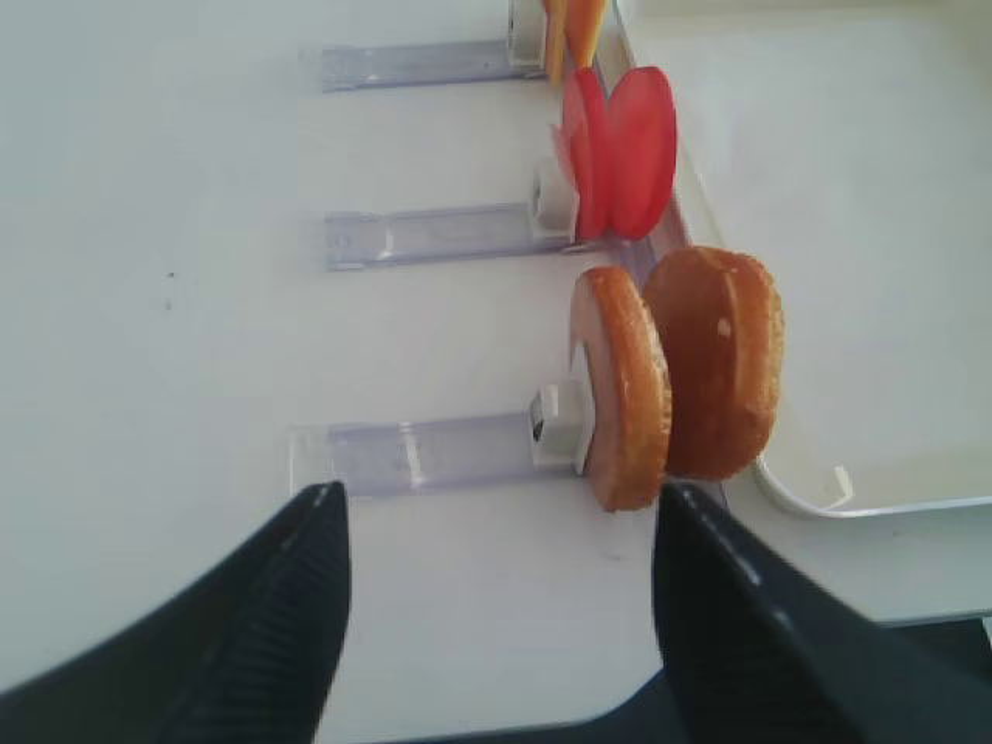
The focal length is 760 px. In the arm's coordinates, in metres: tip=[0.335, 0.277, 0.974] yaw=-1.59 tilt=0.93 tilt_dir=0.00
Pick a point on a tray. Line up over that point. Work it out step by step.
Tray: pixel (834, 120)
Spot straight below the gripper: (506, 689)
Offset right in the picture: about 0.201 m
Offset up in the picture: about 0.311 m
Picture right, in the arm's axes = (cos(yaw), sin(yaw)) = (cos(-1.59), sin(-1.59)) = (-0.019, -1.000)
Picture up, in the arm's axes = (-sin(yaw), cos(yaw)) = (1.000, -0.019)
Move = offset right * picture right + offset up * picture up = 0.201 * (-0.019, -1.000) + 0.311 * (1.000, -0.019) = (0.307, -0.207) m
Target = tip + move = (0.335, 0.277) + (0.307, -0.207) = (0.642, 0.070) m
Distance to move = sqrt(0.307^2 + (-0.207)^2) = 0.370 m
Lined up to begin with (within 0.02 m)? 0.370 >= 0.02, so no
